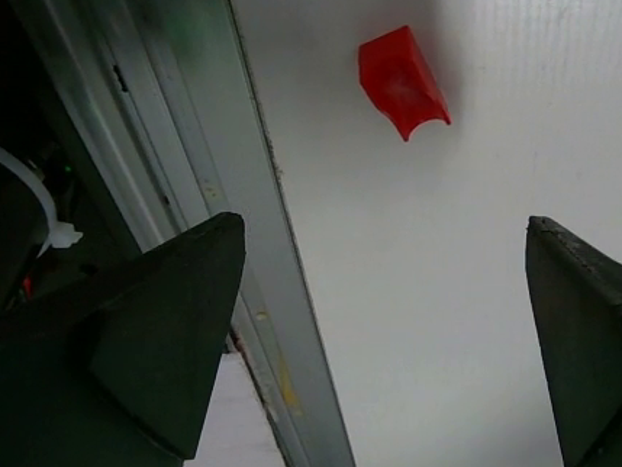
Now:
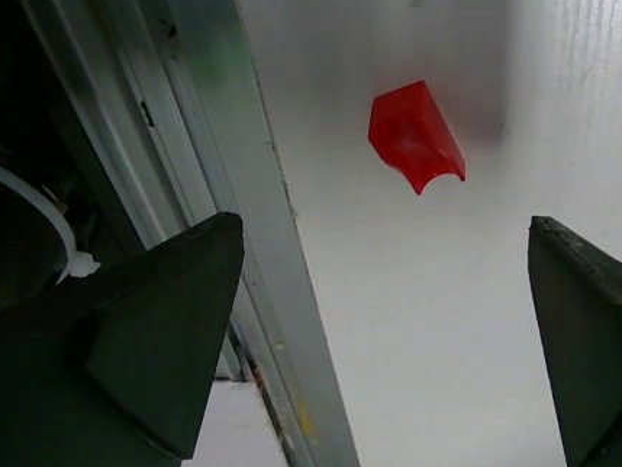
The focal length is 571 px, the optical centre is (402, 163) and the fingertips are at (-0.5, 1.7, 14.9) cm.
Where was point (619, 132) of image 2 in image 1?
[594, 70]
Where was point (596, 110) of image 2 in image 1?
[572, 49]
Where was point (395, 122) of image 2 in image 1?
[384, 67]
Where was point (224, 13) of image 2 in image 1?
out of view
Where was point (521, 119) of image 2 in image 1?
[503, 60]
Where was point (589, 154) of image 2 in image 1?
[566, 92]
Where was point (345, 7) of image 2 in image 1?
out of view
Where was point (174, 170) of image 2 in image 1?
[148, 134]
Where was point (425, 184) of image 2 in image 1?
[412, 131]
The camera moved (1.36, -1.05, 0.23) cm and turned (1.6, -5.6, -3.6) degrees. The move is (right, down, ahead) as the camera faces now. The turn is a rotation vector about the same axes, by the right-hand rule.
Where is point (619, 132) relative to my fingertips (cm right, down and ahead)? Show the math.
Same point in image 1: (594, 70)
Lens distortion: small
Without the rotation = (594, 70) rotated by (-1.6, 5.6, 3.6) degrees = (663, 97)
Shift in x = 663 - 619 = 44 px
Pixels from centre = 663 - 402 = 261 px
Depth = (focal length * move right - pixels from centre * move ahead) / shift = (571 * 1.36 - 261 * 0.23) / 44 = (776.56 - 60.03) / 44 = 716.53 / 44 = 16.3 cm
Right of the camera = (x - centre x) * depth / focal length = (619 - 402) * 16.3 / 571 = 6.2 cm
Down from the camera = (y - centre y) * depth / focal length = (132 - 163) * 16.3 / 571 = -0.9 cm
From the fingertips = (right, down, depth) - fingertips = (6.2, -0.9, 16.3) - (-0.5, 1.7, 14.9) = (6.7, -2.6, 1.4) cm
Between the fingers? no
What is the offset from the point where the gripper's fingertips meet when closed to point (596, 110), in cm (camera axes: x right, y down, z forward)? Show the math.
Same point in image 1: (572, 49)
Lens distortion: small
Without the rotation = (572, 49) rotated by (-1.6, 5.6, 3.6) degrees = (640, 75)
Shift in x = 640 - 596 = 44 px
Pixels from centre = 640 - 402 = 238 px
Depth = (focal length * move right - pixels from centre * move ahead) / shift = (571 * 1.36 - 238 * 0.23) / 44 = (776.56 - 54.74) / 44 = 721.82 / 44 = 16.4 cm
Right of the camera = (x - centre x) * depth / focal length = (596 - 402) * 16.4 / 571 = 5.6 cm
Down from the camera = (y - centre y) * depth / focal length = (110 - 163) * 16.4 / 571 = -1.5 cm
From the fingertips = (right, down, depth) - fingertips = (5.6, -1.5, 16.4) - (-0.5, 1.7, 14.9) = (6.1, -3.2, 1.5) cm
Between the fingers? no
